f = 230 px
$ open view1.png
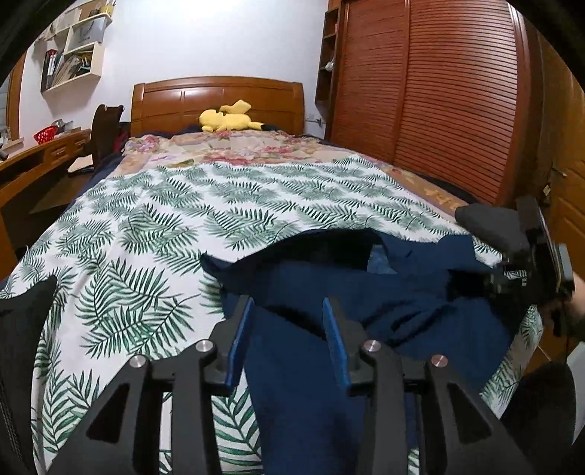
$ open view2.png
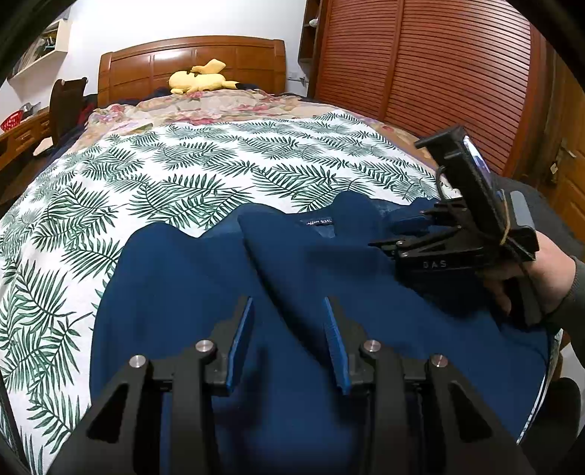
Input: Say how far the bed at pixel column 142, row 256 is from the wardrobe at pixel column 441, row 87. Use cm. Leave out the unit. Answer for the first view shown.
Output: 131.0
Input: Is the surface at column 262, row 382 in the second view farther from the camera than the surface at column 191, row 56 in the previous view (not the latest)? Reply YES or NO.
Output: NO
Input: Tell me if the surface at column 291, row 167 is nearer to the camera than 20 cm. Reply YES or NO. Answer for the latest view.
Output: NO
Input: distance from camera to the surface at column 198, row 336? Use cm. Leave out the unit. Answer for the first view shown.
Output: 22.4
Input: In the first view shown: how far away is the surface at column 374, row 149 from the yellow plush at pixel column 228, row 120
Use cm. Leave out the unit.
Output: 103.6
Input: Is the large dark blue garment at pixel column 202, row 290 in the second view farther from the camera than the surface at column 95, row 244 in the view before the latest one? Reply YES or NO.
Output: NO
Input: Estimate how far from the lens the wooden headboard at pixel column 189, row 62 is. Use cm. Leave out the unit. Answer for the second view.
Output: 115.4
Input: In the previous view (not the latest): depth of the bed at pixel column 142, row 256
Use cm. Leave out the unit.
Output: 32.8
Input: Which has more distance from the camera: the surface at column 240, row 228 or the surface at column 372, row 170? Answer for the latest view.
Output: surface at column 372, row 170
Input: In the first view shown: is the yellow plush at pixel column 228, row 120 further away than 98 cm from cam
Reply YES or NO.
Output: YES
